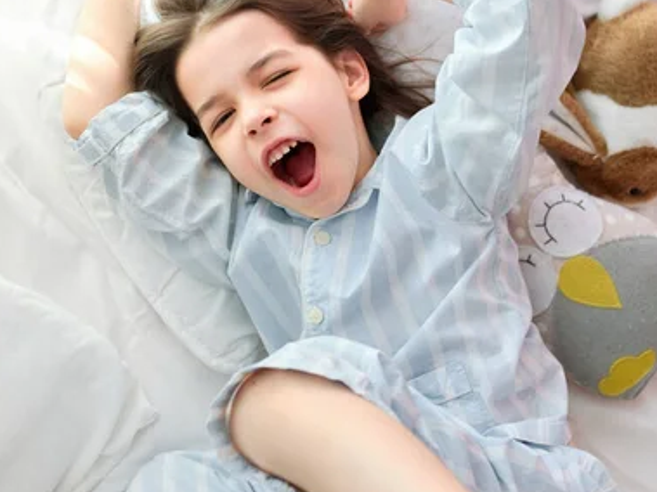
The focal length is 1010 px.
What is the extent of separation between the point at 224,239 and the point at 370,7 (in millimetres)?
297

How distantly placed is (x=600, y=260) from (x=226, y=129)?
41 centimetres

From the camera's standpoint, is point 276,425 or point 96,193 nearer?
point 276,425

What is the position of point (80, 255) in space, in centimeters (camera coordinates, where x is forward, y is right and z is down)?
(104, -25, 1)

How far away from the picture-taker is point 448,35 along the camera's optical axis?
116 cm

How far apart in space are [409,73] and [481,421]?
1.37 ft

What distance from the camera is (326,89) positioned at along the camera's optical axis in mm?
990

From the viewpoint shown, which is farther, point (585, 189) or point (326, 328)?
point (585, 189)

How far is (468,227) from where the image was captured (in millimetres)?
968

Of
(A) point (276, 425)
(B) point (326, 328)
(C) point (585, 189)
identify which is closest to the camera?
(A) point (276, 425)

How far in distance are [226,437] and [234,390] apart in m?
0.05

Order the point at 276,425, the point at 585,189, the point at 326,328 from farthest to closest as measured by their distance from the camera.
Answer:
the point at 585,189 > the point at 326,328 > the point at 276,425

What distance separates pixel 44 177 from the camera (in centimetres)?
105

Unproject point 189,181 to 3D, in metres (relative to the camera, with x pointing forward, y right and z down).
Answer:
(1.04, -0.14, -0.07)

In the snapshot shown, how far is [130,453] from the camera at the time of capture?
950 mm

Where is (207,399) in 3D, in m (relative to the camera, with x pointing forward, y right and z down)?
(1.01, -0.12, 0.15)

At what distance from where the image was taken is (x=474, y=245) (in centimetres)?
97

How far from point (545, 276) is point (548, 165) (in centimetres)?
13

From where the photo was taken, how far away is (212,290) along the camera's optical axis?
1059mm

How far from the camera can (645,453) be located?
1.05 metres

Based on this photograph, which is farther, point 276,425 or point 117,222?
point 117,222

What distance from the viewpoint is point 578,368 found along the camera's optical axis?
3.42 ft

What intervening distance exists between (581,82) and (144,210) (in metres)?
0.52
